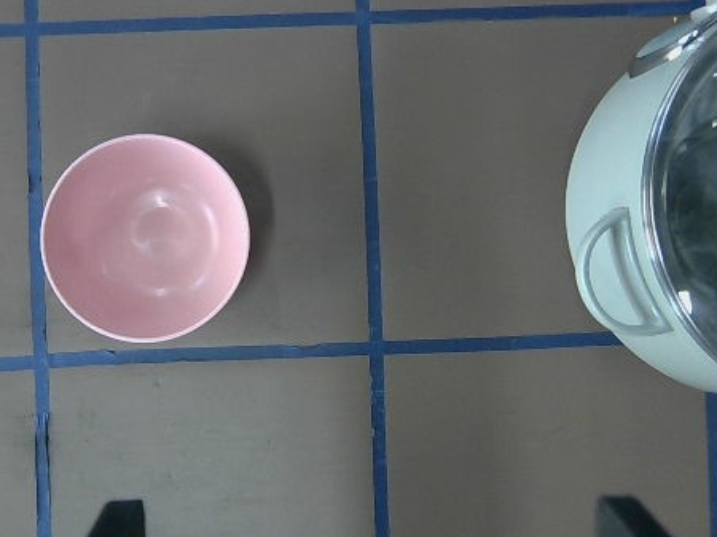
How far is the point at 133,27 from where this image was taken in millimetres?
520

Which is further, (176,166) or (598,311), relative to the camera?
(176,166)

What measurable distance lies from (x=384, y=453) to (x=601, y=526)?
1.296ft

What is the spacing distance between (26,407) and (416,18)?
397 mm

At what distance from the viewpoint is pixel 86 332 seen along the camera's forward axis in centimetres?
51.9

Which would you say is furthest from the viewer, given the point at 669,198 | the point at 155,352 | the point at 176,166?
the point at 155,352

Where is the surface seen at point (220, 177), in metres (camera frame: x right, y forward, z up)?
(-0.090, 0.475, 0.059)

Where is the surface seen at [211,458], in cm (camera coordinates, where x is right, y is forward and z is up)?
(-10.5, 52.5, -13.5)

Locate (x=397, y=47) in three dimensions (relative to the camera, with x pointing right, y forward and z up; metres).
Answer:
(0.028, 0.532, 0.161)

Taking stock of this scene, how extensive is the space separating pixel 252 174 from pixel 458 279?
16.6cm

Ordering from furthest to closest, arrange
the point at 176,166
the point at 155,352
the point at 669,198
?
the point at 155,352 > the point at 176,166 > the point at 669,198

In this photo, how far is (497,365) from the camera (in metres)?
0.538

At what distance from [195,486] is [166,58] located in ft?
1.013

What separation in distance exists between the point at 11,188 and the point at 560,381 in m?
0.417

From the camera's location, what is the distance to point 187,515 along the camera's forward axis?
524 millimetres

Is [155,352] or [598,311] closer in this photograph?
[598,311]

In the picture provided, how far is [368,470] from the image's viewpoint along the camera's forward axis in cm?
53.3

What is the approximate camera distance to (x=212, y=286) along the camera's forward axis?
1.642 feet

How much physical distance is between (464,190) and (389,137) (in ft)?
0.216

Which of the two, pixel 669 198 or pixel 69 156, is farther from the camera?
pixel 69 156

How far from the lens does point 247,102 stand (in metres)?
0.525

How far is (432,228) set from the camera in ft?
1.755

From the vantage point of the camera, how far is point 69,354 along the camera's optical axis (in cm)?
51.8
